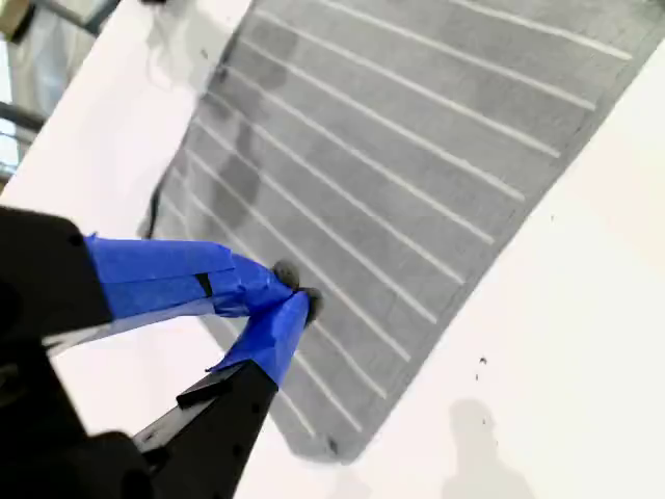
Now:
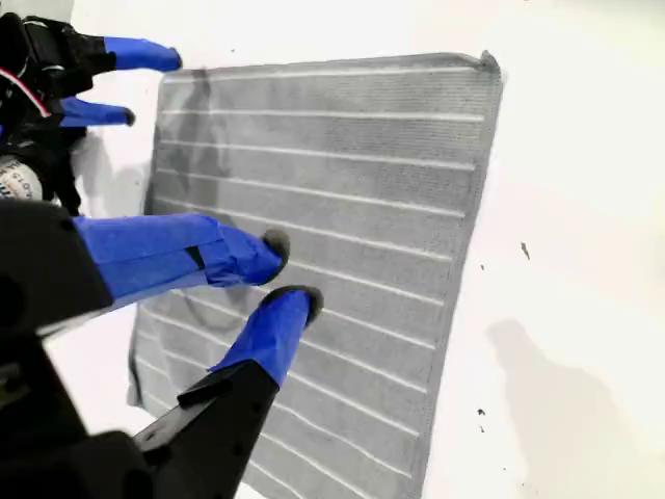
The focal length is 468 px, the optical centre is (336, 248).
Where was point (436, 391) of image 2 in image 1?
[446, 325]
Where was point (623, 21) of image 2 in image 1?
out of view
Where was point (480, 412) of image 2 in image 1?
[482, 360]
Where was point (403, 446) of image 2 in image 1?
[389, 366]
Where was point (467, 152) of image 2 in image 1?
[586, 95]
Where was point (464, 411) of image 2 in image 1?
[466, 353]
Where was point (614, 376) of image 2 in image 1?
[643, 369]
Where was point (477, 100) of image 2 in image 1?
[621, 44]
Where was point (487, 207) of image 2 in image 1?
[584, 158]
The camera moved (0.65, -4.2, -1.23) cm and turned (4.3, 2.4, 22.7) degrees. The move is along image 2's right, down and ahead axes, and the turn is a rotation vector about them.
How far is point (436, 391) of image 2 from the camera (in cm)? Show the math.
Match in image 1: (446, 325)
Lens distortion: small
Corrected for the turn = (446, 325) rotated by (-4.3, -2.4, -22.7) degrees = (455, 315)
Shift in y = 315 - 391 = -76 px
Pixels from centre = 315 - 248 = 67 px
Depth = (focal length × move down - pixels from centre × move ahead) / shift = (468 × (-4.2) - 67 × (-1.23)) / (-76) = (-1965.6 - (-82.41)) / (-76) = -1883.19 / (-76) = 24.8 cm
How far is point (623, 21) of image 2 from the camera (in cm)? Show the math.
Match in image 1: out of view, so can't triangulate
Estimated depth ≈ 19.4 cm
